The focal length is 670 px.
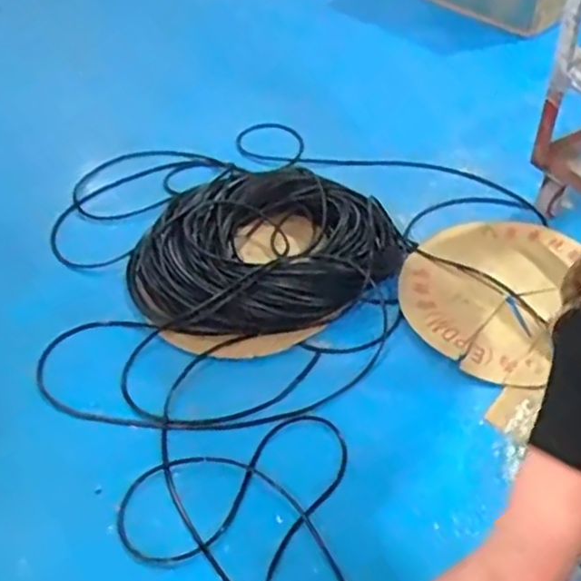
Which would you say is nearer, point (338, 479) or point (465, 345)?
point (338, 479)

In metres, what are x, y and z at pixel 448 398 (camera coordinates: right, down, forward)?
(0.300, 0.207, 1.251)

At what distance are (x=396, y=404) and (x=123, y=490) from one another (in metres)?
0.52

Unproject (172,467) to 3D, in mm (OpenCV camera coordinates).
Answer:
(-206, 309, 1159)

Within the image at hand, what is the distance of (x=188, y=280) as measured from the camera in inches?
53.81

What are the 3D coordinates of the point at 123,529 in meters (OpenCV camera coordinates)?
(-0.276, 0.397, 1.099)

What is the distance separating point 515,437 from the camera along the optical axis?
116.8cm

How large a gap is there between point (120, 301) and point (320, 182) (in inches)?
22.44

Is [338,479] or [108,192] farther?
[108,192]

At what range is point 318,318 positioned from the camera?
1340 mm

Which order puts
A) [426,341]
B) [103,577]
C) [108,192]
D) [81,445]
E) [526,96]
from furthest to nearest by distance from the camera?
[526,96]
[108,192]
[426,341]
[81,445]
[103,577]

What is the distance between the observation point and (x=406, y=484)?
1.15 meters

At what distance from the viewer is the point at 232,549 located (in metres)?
1.07

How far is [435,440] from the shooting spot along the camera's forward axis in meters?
1.20

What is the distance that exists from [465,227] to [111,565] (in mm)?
1029

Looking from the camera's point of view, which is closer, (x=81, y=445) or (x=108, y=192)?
(x=81, y=445)

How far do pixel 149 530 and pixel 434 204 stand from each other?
0.99 metres

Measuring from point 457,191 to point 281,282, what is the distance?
1.936 feet

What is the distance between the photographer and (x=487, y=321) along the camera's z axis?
52.97 inches

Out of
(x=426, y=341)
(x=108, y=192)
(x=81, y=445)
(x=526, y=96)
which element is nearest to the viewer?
(x=81, y=445)

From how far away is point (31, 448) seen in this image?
118.6cm

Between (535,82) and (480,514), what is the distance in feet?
4.56

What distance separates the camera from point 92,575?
1073mm
